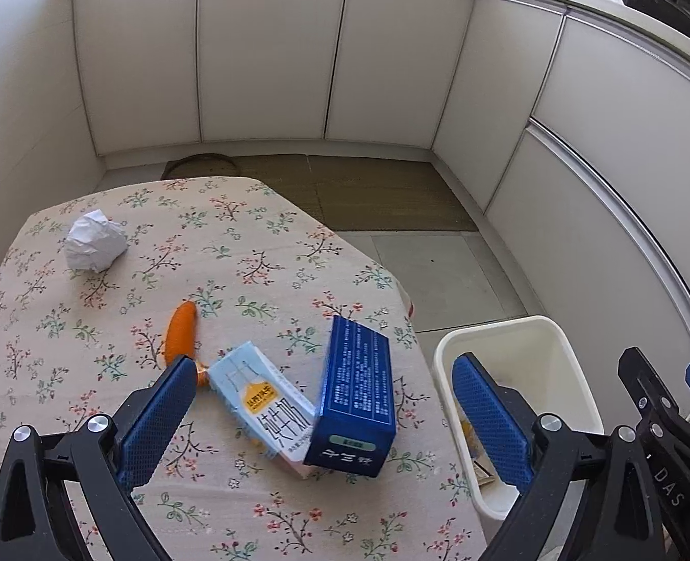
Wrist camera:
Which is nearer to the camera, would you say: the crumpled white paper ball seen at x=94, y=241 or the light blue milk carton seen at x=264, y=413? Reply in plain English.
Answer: the light blue milk carton
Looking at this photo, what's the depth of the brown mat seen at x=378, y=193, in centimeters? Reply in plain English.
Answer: Somewhere near 95.3 cm.
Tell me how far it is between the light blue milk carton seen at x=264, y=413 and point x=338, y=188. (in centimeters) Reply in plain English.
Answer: 80.7 cm or so.
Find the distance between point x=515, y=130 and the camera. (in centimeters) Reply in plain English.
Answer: Its depth is about 65.0 cm.
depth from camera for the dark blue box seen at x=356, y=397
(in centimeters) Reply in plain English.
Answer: The dark blue box seen at x=356, y=397 sits about 20.9 cm away.
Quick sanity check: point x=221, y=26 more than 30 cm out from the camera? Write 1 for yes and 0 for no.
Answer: 1
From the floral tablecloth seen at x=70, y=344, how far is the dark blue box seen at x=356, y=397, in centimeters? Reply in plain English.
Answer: Roughly 30.6 cm.
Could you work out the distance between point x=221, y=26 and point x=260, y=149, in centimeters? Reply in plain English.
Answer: About 44.5 cm, straight-line.
